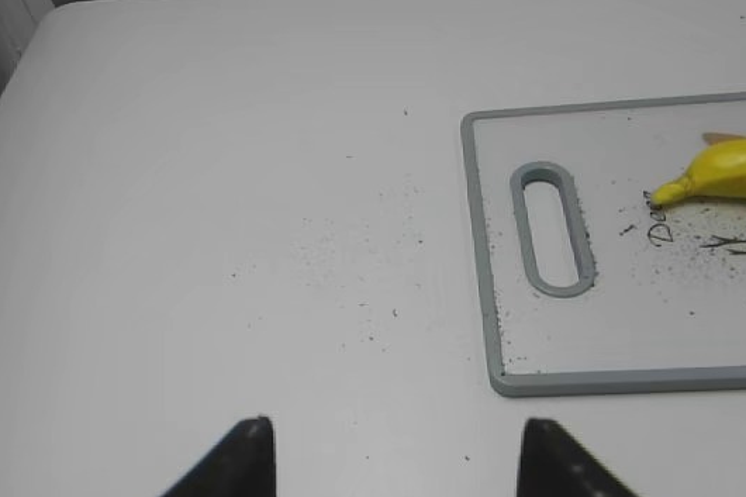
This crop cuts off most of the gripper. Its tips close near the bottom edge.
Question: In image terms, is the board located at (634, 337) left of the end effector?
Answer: No.

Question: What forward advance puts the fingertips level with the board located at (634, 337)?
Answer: About 24.1 cm, forward only.

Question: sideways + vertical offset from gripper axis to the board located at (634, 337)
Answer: It's 13.1 cm right and 8.3 cm down.

